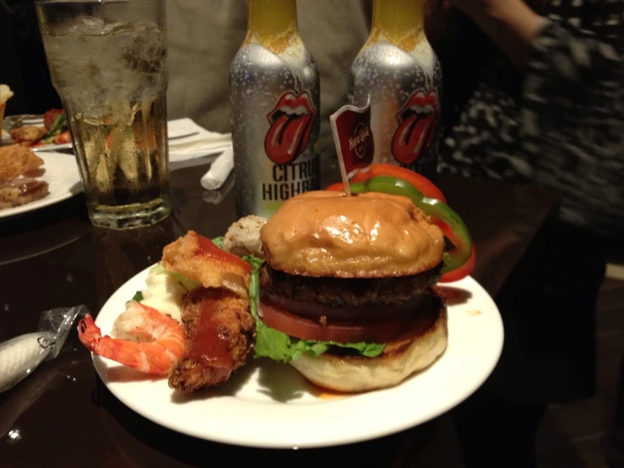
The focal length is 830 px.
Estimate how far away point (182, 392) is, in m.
0.427
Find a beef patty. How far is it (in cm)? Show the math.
Location: (348, 288)
Edges: (260, 286), (436, 281)
Size in pixels = √((436 − 260)² + (286 − 281)²) = 176 px
True size ≈ 9.5 cm
Distance = focal length × true size ÷ size in pixels = 830 × 9.5 ÷ 176 = 44.8 cm
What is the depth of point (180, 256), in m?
0.486
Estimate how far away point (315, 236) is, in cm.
44.6
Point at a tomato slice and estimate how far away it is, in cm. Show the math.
Location: (333, 329)
Edges: (262, 319), (400, 333)
Size in pixels = √((400 − 262)² + (333 − 319)²) = 139 px
True size ≈ 7.6 cm
Distance = focal length × true size ÷ size in pixels = 830 × 7.6 ÷ 139 = 45.4 cm
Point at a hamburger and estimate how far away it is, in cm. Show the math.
Location: (352, 290)
Edges: (317, 192), (386, 386)
Size in pixels = √((386 − 317)² + (386 − 192)²) = 206 px
True size ≈ 11.2 cm
Distance = focal length × true size ÷ size in pixels = 830 × 11.2 ÷ 206 = 45.1 cm
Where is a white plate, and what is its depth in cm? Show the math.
Location: (303, 404)
Edges: (121, 400), (492, 367)
Size in pixels = √((492 − 121)² + (400 − 367)²) = 372 px
True size ≈ 19.0 cm
Distance = focal length × true size ÷ size in pixels = 830 × 19.0 ÷ 372 = 42.4 cm
